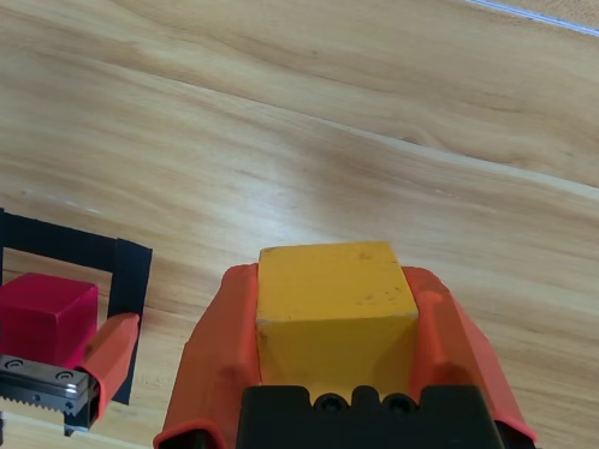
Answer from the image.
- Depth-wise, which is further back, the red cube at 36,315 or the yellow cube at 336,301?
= red cube
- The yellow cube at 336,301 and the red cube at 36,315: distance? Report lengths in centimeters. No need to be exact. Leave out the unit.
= 17
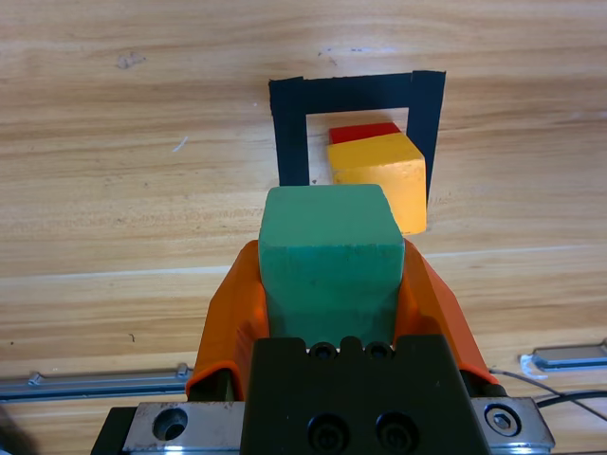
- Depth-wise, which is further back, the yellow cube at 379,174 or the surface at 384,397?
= yellow cube at 379,174
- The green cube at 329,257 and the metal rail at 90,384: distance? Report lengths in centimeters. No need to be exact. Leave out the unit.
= 33
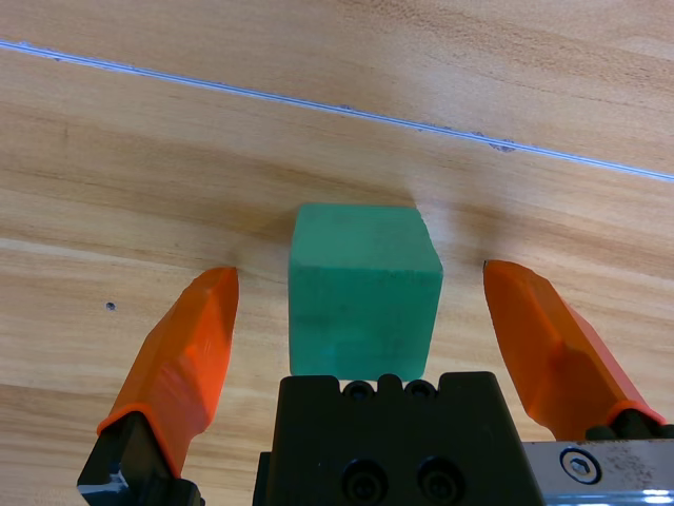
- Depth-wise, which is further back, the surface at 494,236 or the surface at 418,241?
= surface at 494,236
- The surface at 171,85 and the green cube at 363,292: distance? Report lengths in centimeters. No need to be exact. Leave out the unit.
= 8
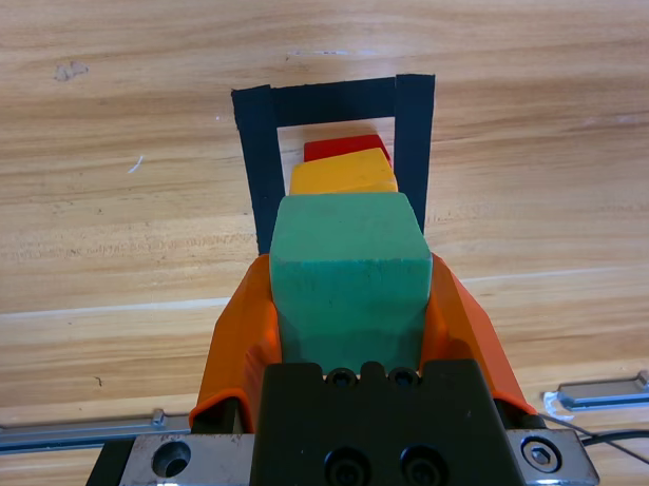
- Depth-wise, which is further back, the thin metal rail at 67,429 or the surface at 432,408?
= thin metal rail at 67,429
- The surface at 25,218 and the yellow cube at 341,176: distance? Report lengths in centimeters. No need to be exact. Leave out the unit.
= 20
